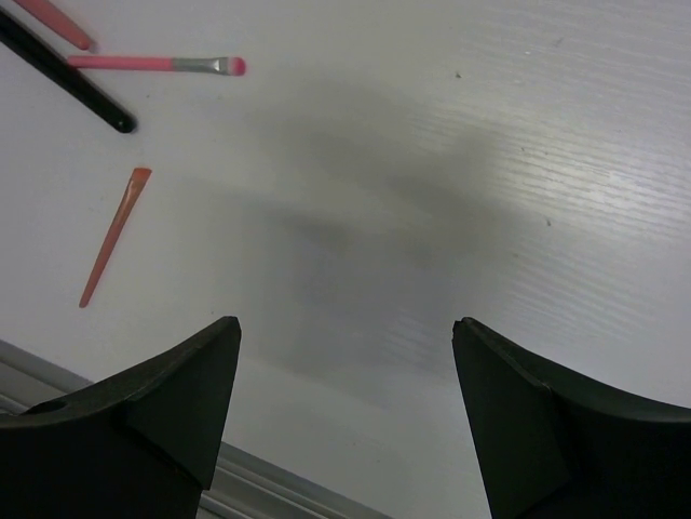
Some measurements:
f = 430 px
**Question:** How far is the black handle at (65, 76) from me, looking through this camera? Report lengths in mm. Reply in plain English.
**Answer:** The black handle at (65, 76) lies at roughly 225mm from the camera.

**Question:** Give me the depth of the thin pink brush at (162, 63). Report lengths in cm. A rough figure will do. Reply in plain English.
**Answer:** The thin pink brush at (162, 63) has a depth from the camera of 22cm.

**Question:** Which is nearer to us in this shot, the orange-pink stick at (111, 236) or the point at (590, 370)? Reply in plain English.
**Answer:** The nearer to the camera, of the orange-pink stick at (111, 236) and the point at (590, 370), is the point at (590, 370).

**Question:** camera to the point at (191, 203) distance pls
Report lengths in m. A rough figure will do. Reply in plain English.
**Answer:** The distance from the camera to the point at (191, 203) is 0.23m.

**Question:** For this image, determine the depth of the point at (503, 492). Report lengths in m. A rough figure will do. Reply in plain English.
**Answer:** Measured from the camera, the point at (503, 492) is 0.10m away.

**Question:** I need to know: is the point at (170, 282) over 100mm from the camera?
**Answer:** Yes

